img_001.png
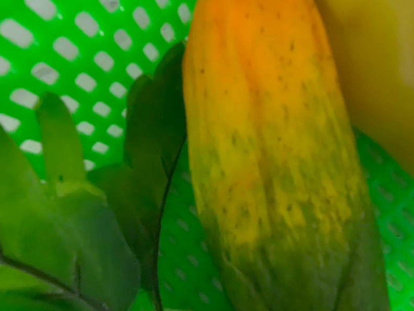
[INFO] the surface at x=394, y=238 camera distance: 13.4 cm
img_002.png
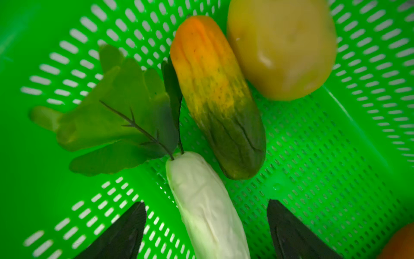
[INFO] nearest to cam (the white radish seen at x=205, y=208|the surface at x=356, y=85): The white radish seen at x=205, y=208
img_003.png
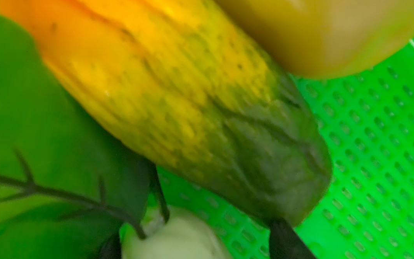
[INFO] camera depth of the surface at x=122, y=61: 6.4 cm
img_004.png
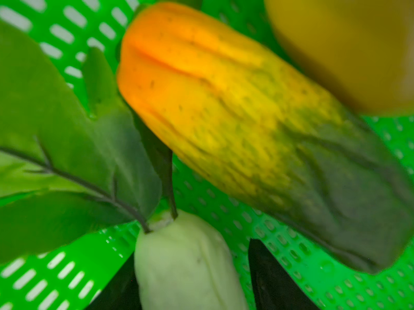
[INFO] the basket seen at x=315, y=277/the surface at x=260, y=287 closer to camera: The surface at x=260, y=287
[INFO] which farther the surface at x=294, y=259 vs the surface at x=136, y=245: The surface at x=294, y=259
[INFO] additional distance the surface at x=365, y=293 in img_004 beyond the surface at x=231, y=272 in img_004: 4.5 cm
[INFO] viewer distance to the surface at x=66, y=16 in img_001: 10.4 cm
